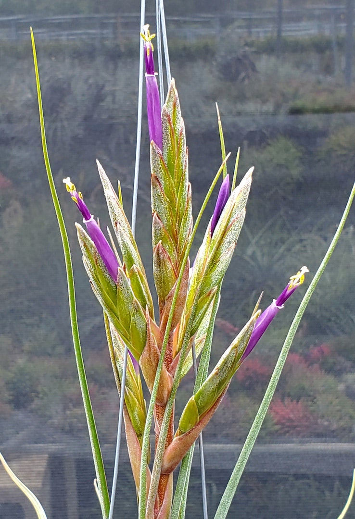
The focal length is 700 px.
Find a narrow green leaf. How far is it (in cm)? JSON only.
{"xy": [221, 140], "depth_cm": 25.1}
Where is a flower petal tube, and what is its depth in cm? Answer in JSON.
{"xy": [152, 91], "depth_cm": 22.8}
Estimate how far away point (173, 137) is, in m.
0.222
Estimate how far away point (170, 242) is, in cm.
22.6
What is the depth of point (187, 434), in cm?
22.6
